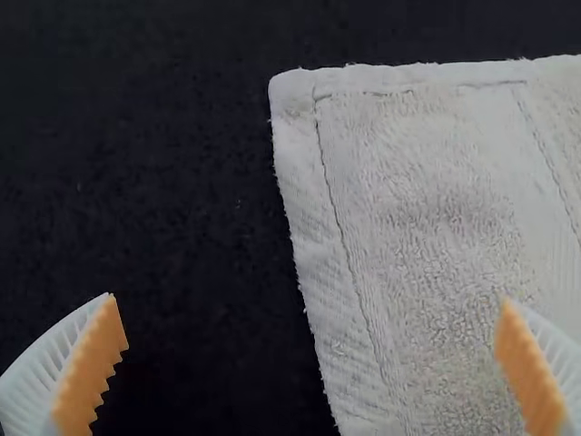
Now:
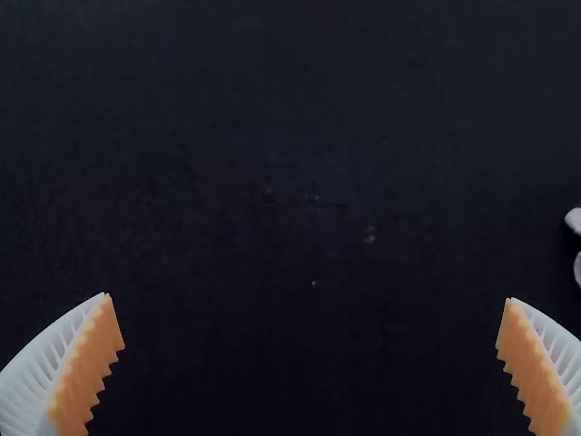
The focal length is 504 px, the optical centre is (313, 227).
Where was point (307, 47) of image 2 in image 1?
[416, 41]
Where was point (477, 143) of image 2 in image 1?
out of view
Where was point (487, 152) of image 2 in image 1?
out of view
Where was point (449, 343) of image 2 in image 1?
out of view
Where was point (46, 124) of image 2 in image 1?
out of view
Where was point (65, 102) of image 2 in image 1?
out of view
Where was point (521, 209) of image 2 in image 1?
out of view
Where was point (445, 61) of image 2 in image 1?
out of view
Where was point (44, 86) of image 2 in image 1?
out of view
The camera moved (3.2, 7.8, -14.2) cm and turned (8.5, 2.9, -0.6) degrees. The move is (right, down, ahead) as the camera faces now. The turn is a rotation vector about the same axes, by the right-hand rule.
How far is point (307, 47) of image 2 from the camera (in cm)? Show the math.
Match in image 1: (416, 41)
Lens distortion: too large to triangulate
Depth ≈ 31.2 cm
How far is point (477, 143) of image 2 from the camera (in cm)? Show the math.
Match in image 1: out of view, so can't triangulate
Depth ≈ 28.1 cm
